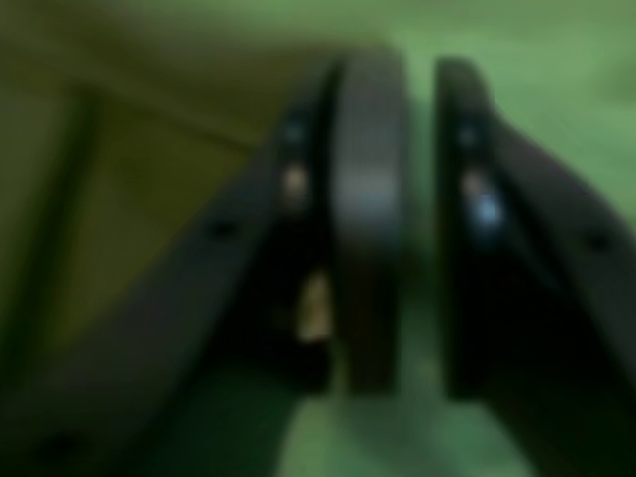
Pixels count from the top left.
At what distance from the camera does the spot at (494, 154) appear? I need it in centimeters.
~9.5 centimeters
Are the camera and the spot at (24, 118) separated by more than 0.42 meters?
no
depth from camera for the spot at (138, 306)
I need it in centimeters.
~7.7 centimeters
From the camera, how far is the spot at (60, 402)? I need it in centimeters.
~6.6 centimeters
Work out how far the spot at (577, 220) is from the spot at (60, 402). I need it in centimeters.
~5.2 centimeters
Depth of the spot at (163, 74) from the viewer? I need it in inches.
~7.3 inches
